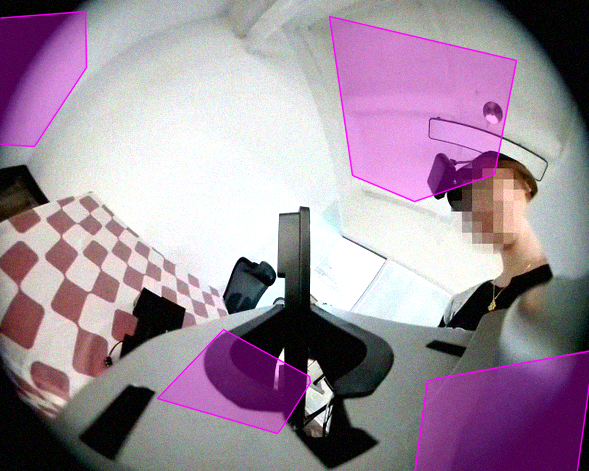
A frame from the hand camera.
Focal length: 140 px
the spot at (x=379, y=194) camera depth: 2.3 m
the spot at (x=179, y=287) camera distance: 0.4 m
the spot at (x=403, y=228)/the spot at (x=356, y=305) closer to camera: The spot at (x=356, y=305)
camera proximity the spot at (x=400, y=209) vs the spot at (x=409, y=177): The spot at (x=409, y=177)
